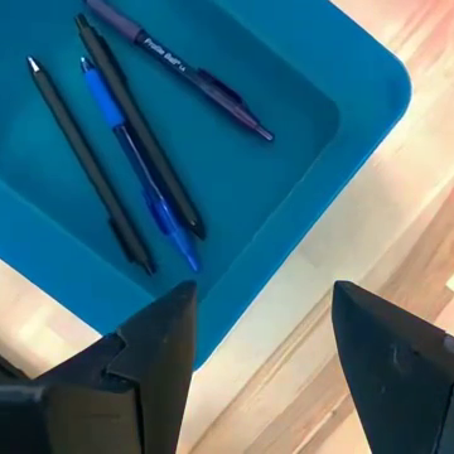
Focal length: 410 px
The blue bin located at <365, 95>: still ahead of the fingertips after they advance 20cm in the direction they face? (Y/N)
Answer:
N
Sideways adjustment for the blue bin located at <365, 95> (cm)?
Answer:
6cm to the right
